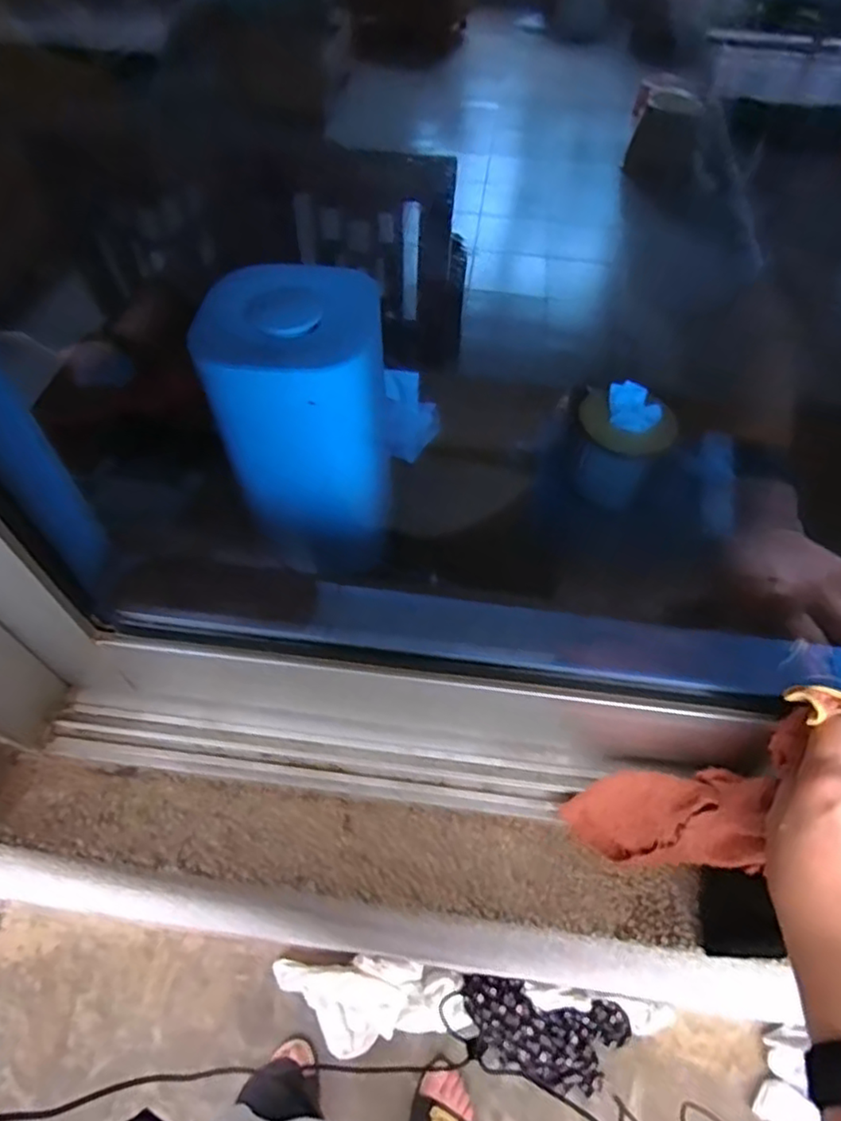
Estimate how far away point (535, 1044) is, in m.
1.025
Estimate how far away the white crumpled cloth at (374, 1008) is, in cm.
107.6
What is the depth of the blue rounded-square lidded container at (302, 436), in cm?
71.4
